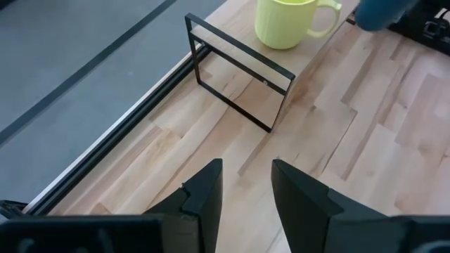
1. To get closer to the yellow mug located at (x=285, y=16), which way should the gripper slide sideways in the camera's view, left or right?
right
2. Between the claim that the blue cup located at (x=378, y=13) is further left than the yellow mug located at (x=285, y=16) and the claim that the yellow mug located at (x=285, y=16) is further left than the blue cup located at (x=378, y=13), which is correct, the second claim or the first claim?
the second claim
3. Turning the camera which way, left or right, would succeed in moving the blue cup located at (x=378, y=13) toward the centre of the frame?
right
